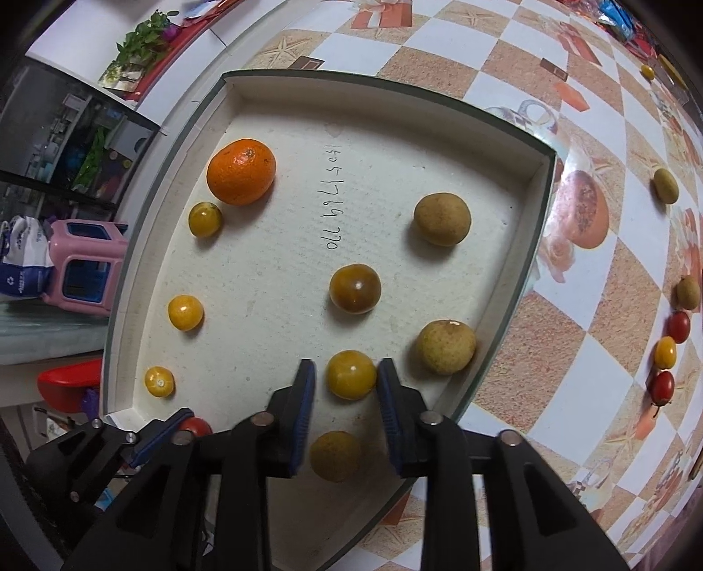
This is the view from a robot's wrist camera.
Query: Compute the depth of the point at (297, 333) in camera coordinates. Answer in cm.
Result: Roughly 13.7 cm.
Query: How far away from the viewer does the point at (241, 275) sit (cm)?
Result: The point at (241, 275) sits about 14.5 cm away.
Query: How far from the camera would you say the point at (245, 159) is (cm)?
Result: 11.6 cm.
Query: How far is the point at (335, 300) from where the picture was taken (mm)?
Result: It's about 117 mm away.
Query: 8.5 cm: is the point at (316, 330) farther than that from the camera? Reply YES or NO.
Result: YES
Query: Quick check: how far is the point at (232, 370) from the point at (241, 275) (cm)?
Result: I'd say 5.6 cm.
